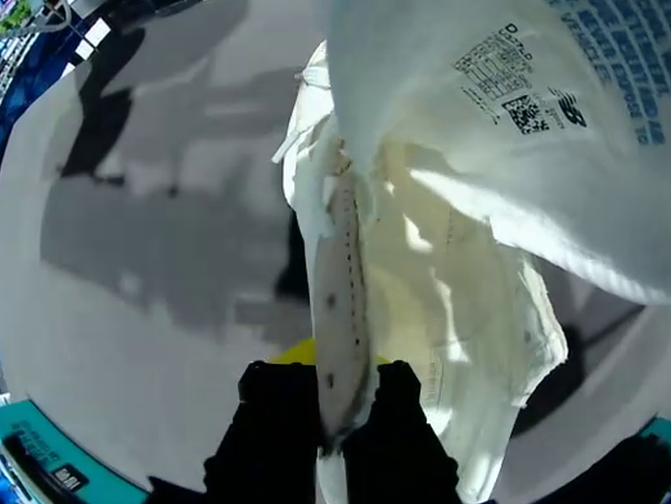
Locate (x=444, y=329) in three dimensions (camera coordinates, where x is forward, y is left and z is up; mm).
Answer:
(151, -65, -48)

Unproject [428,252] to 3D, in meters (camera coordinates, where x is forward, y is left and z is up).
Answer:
(0.155, -0.055, -0.001)

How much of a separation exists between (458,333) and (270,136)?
180mm

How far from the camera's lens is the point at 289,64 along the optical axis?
17.8 cm

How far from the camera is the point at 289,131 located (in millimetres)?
170

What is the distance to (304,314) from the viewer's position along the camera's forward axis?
0.167 m

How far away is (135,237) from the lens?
0.178 metres

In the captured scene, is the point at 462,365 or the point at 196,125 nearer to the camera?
the point at 462,365

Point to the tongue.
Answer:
[544,124]

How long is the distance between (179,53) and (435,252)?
11.90 inches

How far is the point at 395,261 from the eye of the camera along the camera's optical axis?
0.509 feet

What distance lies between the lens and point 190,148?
179mm

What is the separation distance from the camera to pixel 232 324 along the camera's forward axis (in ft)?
0.555

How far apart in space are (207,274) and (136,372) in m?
0.123

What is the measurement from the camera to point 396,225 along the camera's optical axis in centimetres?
15.5

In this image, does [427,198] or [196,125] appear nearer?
[427,198]

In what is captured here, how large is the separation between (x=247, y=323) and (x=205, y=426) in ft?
0.340
